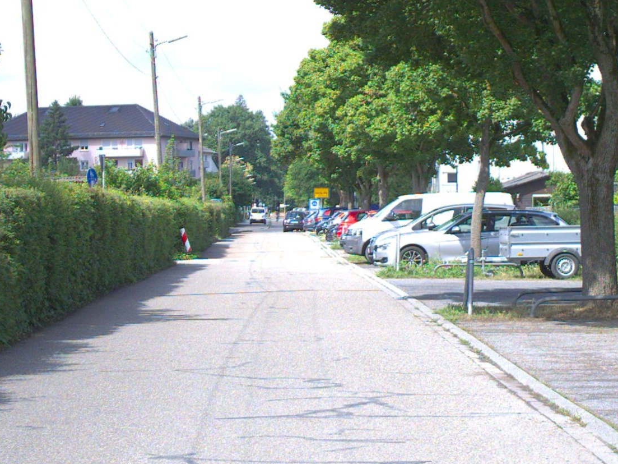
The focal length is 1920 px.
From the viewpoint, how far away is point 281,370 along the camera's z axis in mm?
17390

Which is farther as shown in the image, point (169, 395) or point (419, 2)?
point (419, 2)

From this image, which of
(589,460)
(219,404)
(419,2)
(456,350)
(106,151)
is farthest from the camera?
(106,151)

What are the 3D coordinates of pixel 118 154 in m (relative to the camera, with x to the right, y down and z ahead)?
(-5.34, -2.16, 53.85)

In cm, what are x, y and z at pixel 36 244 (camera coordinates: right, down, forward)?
(-296, 14, 2082)

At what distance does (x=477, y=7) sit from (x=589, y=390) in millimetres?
10436

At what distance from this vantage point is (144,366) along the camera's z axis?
1769 cm

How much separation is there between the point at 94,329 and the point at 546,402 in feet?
29.1

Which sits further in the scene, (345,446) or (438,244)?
(438,244)

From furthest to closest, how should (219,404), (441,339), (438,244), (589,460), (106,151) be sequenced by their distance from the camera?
(106,151), (438,244), (441,339), (219,404), (589,460)

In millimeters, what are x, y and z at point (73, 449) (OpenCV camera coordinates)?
(-1453, 1331, 11837)

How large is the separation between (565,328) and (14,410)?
34.5 ft

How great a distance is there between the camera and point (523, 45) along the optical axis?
2536 centimetres

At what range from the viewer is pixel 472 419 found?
13.5 metres

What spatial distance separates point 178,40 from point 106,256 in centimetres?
3747

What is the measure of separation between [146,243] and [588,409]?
23.1m

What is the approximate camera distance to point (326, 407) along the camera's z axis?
14.2 m

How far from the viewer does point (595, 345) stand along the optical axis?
20.1 meters

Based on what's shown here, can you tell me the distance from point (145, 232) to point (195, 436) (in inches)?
956

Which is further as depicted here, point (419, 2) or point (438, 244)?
point (438, 244)

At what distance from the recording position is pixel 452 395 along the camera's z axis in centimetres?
1527

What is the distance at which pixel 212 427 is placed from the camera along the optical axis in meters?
13.0

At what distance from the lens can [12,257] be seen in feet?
63.6
